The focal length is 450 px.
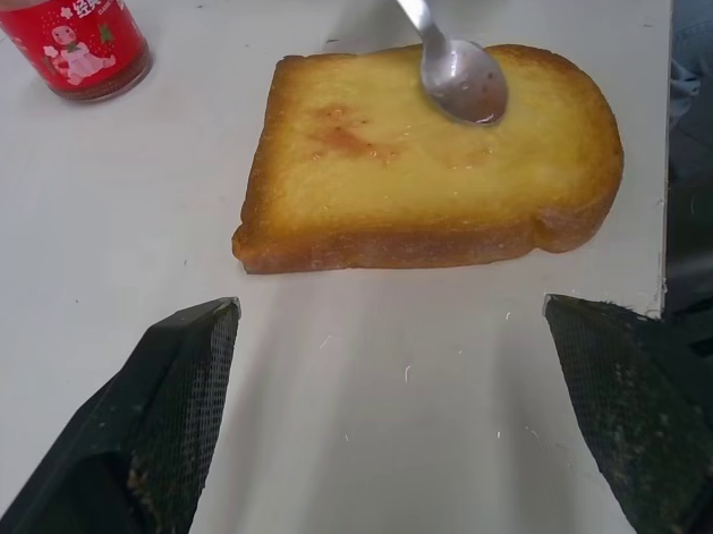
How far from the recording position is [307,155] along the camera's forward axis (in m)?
0.16

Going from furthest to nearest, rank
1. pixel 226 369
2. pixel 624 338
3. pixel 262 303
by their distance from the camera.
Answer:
pixel 262 303 > pixel 226 369 > pixel 624 338

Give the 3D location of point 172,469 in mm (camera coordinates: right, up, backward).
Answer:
(-28, -31, -66)

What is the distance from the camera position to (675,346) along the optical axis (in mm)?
65

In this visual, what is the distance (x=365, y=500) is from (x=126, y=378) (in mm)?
84

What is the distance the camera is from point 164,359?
0.07m

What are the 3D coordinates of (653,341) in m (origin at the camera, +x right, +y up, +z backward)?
(0.045, -0.011, -0.067)

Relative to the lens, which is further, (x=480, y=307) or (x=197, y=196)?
(x=197, y=196)

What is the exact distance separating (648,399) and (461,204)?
0.09 meters

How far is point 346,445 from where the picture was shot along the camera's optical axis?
0.432ft

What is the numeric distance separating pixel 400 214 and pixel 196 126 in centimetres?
13.0

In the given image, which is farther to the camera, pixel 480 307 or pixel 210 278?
pixel 210 278

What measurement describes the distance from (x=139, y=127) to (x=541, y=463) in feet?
0.75

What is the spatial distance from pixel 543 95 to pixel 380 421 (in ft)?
0.42

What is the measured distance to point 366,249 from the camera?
15.4 cm

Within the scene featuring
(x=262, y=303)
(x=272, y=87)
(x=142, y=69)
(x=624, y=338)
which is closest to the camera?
(x=624, y=338)

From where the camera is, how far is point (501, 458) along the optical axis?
0.12 m

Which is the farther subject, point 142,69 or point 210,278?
point 142,69

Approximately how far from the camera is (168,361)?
0.220 feet

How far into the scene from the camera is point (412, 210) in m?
0.14

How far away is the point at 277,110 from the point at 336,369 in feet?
0.34

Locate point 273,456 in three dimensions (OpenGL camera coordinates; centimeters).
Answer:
(-2.5, -5.7, -13.2)

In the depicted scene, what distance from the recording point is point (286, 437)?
0.443ft
